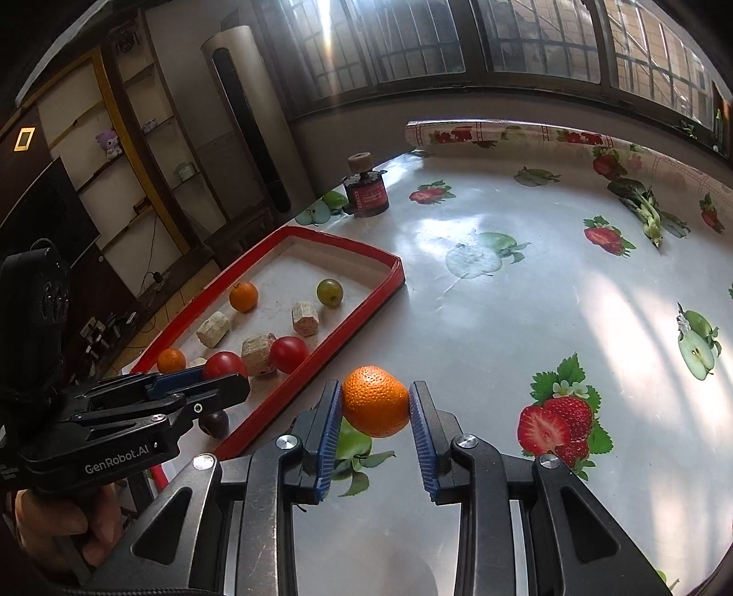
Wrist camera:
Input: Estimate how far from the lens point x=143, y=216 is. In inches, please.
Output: 53.9
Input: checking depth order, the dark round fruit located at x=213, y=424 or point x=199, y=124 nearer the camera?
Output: dark round fruit located at x=213, y=424
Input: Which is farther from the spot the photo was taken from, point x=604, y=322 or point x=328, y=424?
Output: point x=604, y=322
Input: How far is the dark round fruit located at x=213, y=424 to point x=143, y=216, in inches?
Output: 79.8
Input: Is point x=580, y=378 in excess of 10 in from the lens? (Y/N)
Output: N.
